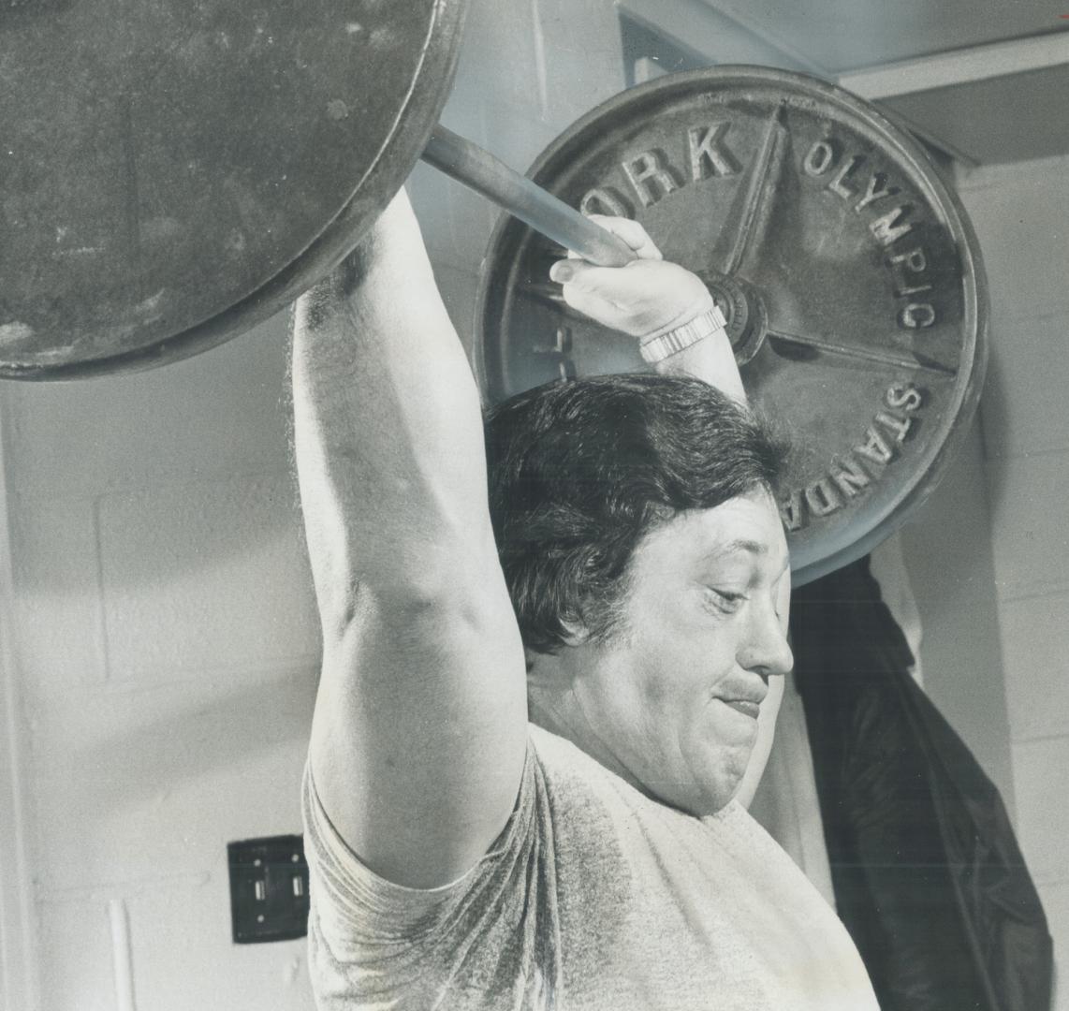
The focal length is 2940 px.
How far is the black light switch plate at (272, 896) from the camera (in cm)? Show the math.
Opposite edges: (268, 836), (268, 943)
Physical size ≈ 11.1 cm
Size in the image = 943 - 836 = 107 px
Depth = focal length * physical size / size in the image = 2940 * 11.1 / 107 = 305.0 cm
